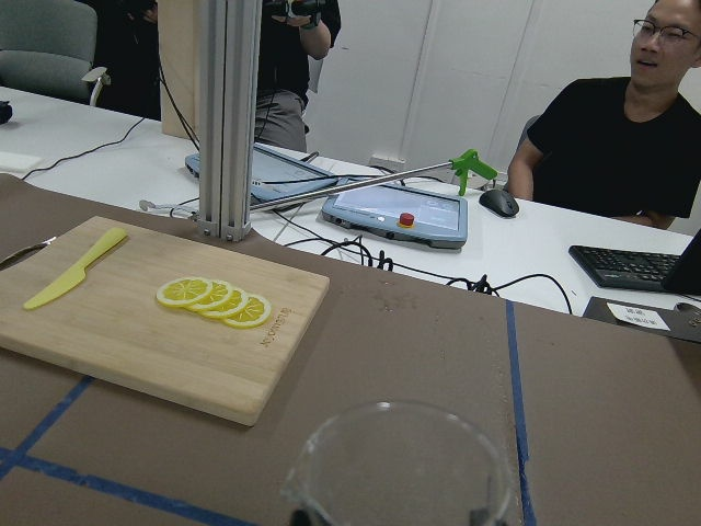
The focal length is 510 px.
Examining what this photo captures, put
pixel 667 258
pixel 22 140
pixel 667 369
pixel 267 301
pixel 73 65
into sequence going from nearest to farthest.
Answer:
pixel 267 301, pixel 667 369, pixel 667 258, pixel 22 140, pixel 73 65

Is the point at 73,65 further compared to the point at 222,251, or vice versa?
the point at 73,65

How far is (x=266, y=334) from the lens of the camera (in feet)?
1.71

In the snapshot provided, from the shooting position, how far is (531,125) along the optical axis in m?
1.64

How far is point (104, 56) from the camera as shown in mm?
2428

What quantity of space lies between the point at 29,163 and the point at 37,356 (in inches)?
29.93

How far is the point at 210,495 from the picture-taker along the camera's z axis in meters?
0.38

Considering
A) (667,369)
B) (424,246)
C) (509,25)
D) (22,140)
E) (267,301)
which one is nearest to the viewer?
(267,301)

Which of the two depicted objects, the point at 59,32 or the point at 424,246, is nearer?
the point at 424,246

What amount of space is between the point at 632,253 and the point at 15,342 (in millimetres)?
1106

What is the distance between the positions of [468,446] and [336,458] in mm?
122

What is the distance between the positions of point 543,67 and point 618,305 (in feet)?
5.92

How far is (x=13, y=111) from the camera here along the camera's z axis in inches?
51.96

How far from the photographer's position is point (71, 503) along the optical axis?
35.9 cm

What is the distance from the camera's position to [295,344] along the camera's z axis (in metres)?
0.52

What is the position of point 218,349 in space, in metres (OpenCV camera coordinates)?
(-0.130, 0.085, 0.493)

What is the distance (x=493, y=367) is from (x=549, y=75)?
2.10 m

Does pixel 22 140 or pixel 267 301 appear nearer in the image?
pixel 267 301

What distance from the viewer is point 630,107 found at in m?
1.41

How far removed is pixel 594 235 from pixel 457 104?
1412mm

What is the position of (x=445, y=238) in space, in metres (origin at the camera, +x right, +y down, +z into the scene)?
(0.182, -0.045, 0.987)

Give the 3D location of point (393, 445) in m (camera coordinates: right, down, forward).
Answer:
(0.037, 0.161, 0.443)

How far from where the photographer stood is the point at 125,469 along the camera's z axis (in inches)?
15.29
